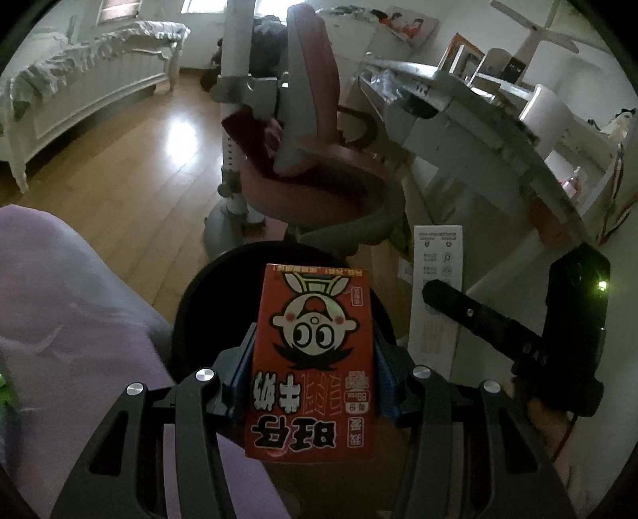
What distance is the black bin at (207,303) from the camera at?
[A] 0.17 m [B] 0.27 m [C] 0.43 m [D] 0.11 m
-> B
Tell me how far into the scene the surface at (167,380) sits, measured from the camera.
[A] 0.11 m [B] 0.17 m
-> A
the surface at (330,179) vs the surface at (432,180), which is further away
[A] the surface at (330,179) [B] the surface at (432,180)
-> B
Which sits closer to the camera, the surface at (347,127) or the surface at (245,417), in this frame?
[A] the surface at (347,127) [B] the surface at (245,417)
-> B
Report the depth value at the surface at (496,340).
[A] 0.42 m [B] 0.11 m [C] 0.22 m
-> B
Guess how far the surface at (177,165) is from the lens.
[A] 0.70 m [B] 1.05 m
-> B
